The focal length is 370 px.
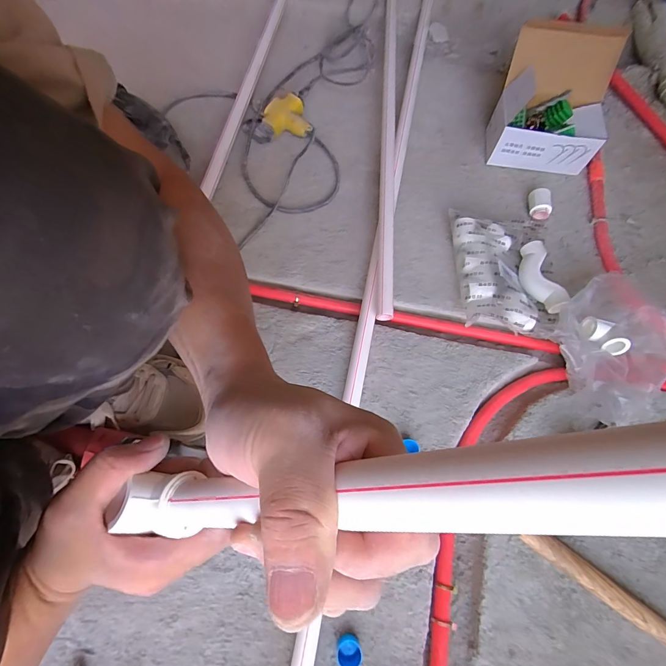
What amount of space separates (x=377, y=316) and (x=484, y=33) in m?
0.878

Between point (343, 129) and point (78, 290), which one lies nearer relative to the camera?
point (78, 290)

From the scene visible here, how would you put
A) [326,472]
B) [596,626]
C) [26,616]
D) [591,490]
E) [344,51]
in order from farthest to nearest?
[344,51]
[596,626]
[26,616]
[326,472]
[591,490]

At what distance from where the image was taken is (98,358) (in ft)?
0.470

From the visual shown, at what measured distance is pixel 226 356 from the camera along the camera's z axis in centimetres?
21.1

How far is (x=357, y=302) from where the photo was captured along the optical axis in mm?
612

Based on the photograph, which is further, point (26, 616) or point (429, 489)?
point (26, 616)

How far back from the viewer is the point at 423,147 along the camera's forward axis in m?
0.749

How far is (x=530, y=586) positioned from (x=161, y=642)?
0.446 m

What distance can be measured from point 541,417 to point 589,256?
0.309 m

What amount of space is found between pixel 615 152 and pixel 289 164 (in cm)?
64.9

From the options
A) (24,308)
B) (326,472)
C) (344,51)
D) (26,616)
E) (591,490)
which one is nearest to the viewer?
(591,490)

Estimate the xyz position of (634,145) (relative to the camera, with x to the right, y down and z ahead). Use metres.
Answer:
(0.615, -0.382, 0.745)

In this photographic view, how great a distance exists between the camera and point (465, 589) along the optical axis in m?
0.464

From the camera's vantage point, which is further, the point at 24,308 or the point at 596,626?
the point at 596,626

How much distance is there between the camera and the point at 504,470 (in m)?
0.101

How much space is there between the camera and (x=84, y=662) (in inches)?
16.29

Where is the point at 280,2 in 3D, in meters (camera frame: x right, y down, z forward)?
(-0.119, -0.745, 0.824)

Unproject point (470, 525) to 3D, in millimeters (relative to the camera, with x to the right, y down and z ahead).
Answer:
(41, 58, 110)

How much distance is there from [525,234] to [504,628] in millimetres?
574

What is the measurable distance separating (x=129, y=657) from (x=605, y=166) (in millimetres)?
1069

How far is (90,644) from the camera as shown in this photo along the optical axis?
1.383ft

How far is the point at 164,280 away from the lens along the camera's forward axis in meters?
0.152
